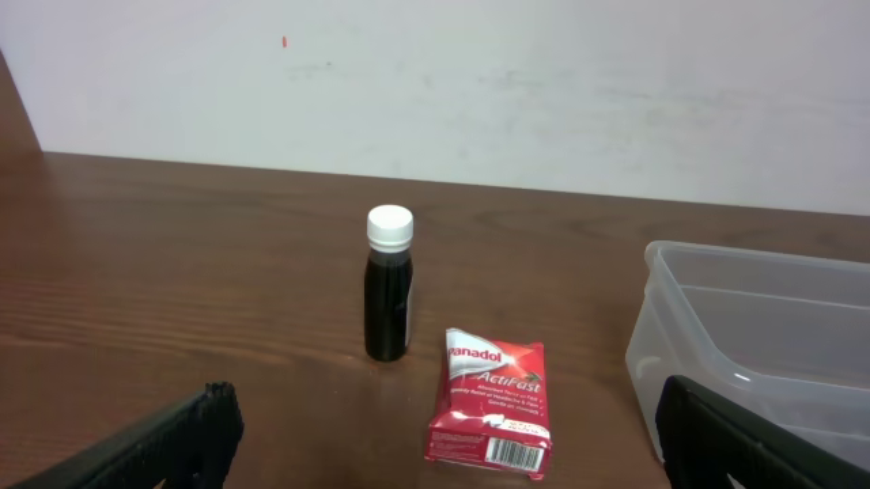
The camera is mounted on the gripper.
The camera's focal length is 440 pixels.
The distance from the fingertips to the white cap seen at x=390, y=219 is 7.6 in.
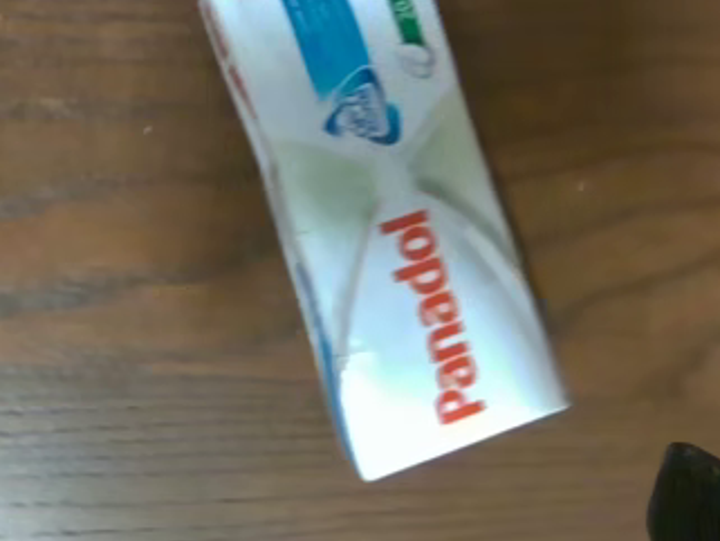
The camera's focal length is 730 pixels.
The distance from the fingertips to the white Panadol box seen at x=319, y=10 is 4.3 in.
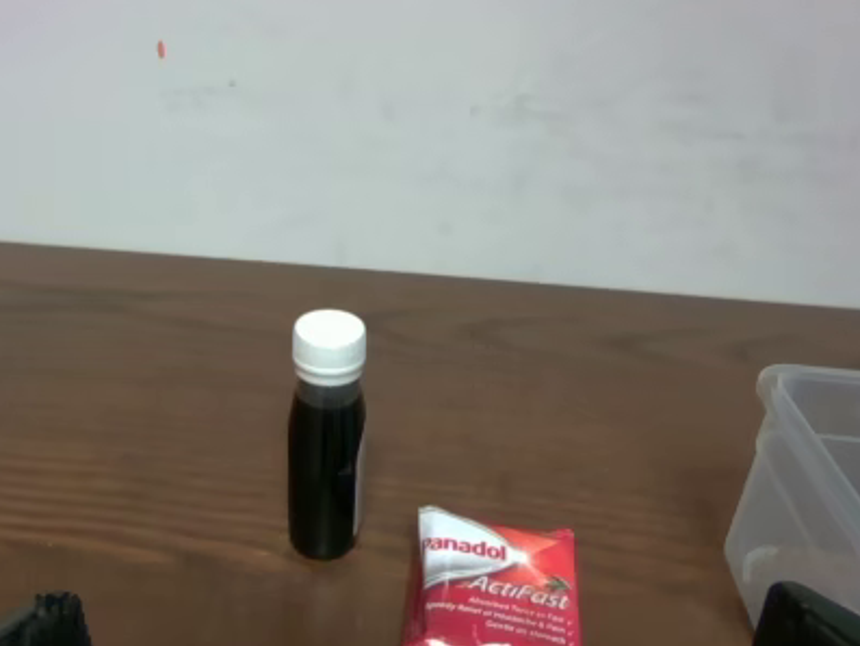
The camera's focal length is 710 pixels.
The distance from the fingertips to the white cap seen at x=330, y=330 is 7.7 in.
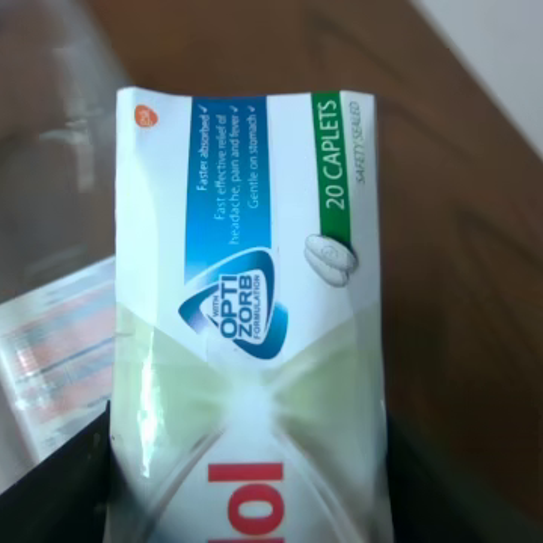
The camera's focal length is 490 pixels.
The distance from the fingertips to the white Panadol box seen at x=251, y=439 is 0.8 in.
